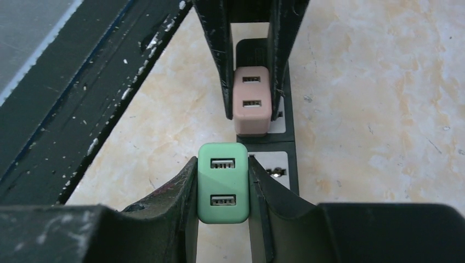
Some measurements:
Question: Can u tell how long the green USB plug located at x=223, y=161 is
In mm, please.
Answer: 39 millimeters

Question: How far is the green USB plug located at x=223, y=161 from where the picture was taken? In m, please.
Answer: 0.119 meters

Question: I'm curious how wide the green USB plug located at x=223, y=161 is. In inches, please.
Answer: 1.0 inches

